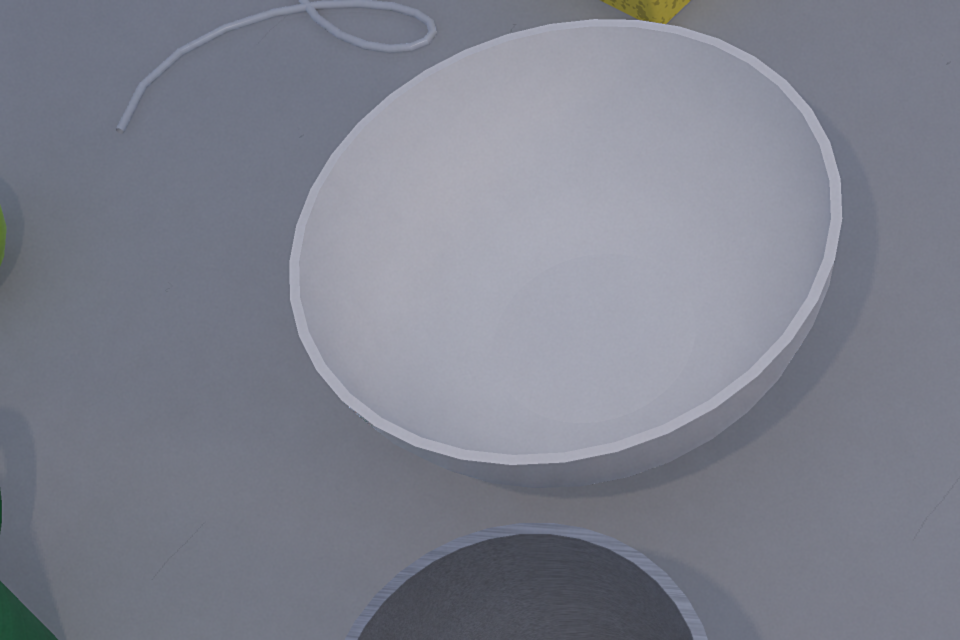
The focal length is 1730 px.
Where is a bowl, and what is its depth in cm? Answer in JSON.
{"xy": [568, 251], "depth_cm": 55.3}
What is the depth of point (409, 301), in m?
0.538
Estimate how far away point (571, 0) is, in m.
0.626
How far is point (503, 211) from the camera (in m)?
0.556
